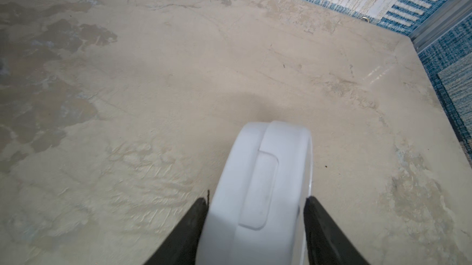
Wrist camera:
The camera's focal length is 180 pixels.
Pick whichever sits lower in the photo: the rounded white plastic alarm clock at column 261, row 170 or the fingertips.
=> The fingertips.
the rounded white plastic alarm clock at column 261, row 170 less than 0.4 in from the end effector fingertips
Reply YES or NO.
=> NO.
